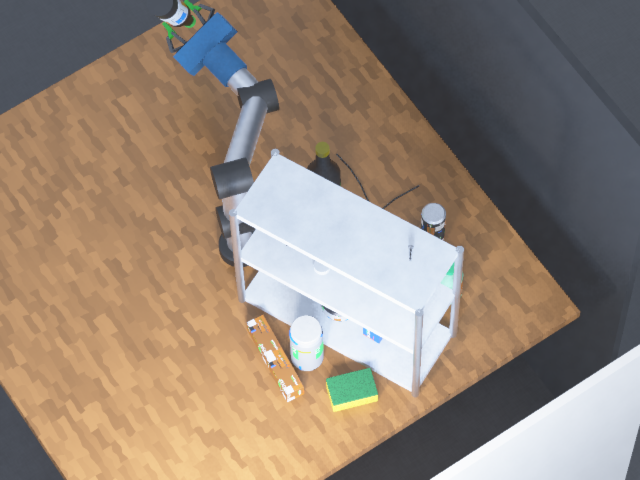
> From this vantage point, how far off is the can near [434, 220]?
Roughly 5.30 metres.
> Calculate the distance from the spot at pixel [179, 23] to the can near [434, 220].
It's about 0.71 metres.
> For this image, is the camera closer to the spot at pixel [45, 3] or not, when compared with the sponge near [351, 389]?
no
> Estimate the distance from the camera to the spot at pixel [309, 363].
That's 5.25 metres.
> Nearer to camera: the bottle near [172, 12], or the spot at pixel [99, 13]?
Should be the bottle near [172, 12].
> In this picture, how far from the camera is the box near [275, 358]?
It's 5.27 metres away.
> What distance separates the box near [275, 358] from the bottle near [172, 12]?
0.78 metres
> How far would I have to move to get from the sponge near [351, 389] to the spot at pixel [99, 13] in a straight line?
It comes to 1.97 metres.
